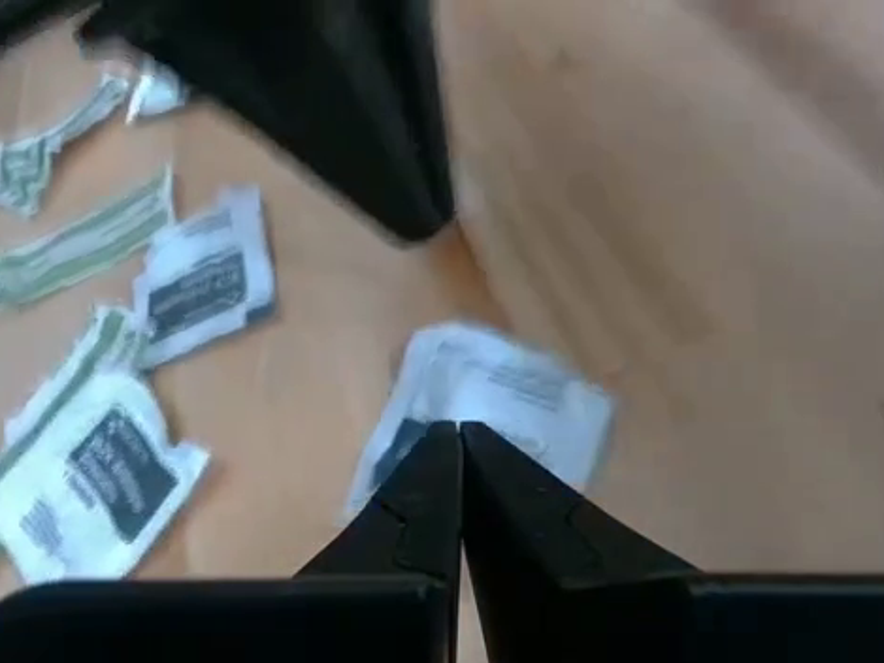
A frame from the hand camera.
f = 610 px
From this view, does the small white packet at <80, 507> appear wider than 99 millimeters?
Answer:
no
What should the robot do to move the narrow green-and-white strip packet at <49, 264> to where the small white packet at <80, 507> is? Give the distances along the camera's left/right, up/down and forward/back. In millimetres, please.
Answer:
47 millimeters to the right / 73 millimeters down / 66 millimeters back
